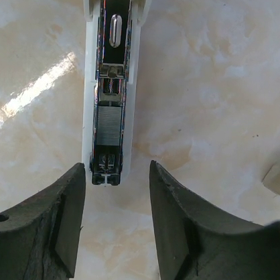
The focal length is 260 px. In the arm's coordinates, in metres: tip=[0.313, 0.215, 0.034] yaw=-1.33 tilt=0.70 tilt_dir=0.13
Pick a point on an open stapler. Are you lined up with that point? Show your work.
Open stapler: at (109, 70)
Going straight down, the gripper lands at: (117, 168)
Gap right in the image ≈ -0.007 m
Gap up in the image ≈ 0.053 m
Image right, in the arm's axes = (cos(yaw), sin(yaw)) = (cos(-1.33), sin(-1.33)) = (0.238, -0.971)
Image up, in the arm's axes = (-sin(yaw), cos(yaw)) = (0.971, 0.238)
Move = gap right * image right + gap up * image up = -0.007 * (0.238, -0.971) + 0.053 * (0.971, 0.238) = (0.050, 0.019) m
Target = tip + move = (0.313, 0.215) + (0.050, 0.019) = (0.363, 0.234) m
Length of the move = sqrt(0.050^2 + 0.019^2) = 0.053 m
Lined up (within 0.02 m)? 0.053 >= 0.02, so no
